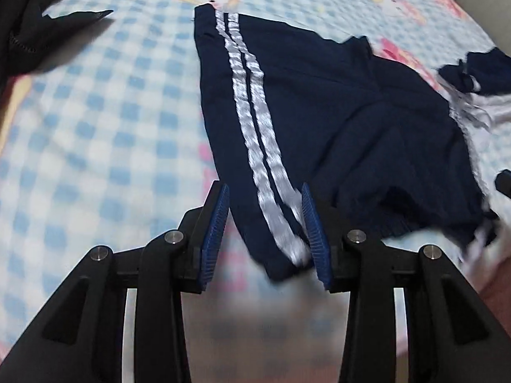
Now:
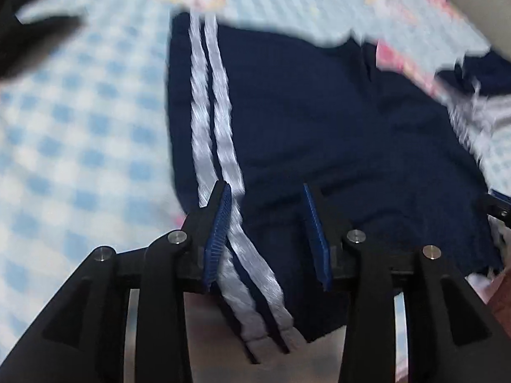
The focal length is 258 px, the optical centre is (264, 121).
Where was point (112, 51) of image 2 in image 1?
[138, 47]
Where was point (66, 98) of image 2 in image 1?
[97, 89]
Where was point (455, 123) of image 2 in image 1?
[456, 119]
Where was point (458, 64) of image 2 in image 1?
[461, 62]
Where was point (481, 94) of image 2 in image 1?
[481, 92]
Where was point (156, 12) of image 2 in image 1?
[176, 10]
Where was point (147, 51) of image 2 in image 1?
[170, 46]
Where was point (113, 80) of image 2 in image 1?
[140, 73]
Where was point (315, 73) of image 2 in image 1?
[321, 68]
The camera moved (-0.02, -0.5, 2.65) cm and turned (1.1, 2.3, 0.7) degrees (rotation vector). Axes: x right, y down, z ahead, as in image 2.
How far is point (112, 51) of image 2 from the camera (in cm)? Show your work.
Same point in image 1: (138, 47)
Lens distortion: too large to triangulate
Depth: about 18.3 cm
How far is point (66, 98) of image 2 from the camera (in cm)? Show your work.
Same point in image 1: (97, 89)
Lens distortion: too large to triangulate
Depth: about 14.0 cm
